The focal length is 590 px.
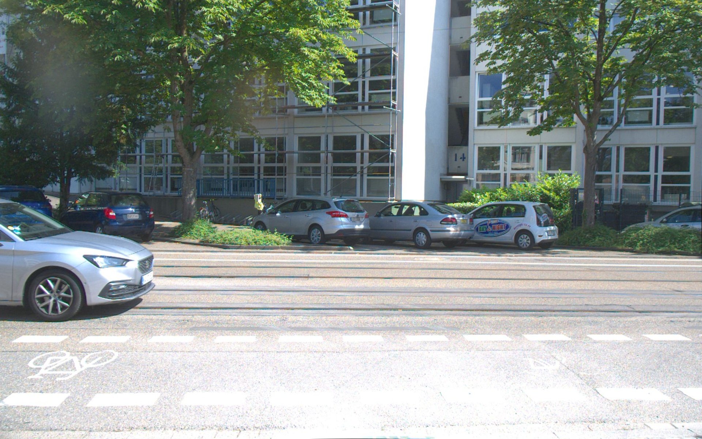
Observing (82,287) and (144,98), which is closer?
(82,287)

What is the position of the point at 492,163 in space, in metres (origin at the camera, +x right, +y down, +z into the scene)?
(8.24, -3.00, 35.74)

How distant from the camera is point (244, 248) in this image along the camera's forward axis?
16.5m

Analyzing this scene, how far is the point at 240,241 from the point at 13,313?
966 centimetres

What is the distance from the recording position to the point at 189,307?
8068 mm

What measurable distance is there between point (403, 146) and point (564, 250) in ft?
32.8

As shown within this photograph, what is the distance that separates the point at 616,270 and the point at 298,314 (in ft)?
27.2

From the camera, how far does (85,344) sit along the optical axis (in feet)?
20.4

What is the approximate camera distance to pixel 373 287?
982 centimetres

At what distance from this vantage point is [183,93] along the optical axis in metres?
19.7

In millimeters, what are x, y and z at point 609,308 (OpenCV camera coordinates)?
(3623, 1263, 8473)

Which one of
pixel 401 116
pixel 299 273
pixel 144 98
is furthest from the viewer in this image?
pixel 401 116

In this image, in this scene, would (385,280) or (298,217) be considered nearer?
(385,280)

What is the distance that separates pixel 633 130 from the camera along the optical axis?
99.8 feet

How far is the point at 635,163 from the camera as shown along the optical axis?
3504 centimetres

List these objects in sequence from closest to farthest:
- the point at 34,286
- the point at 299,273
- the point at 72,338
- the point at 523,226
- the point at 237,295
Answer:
the point at 72,338 → the point at 34,286 → the point at 237,295 → the point at 299,273 → the point at 523,226

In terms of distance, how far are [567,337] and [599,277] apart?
18.1ft

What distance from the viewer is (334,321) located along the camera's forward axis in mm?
7376

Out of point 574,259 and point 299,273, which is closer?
point 299,273

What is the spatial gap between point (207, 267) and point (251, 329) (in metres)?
5.71

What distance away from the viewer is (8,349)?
602cm

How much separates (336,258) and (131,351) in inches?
349

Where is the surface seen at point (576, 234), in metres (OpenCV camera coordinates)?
(7.47, 0.59, 20.07)
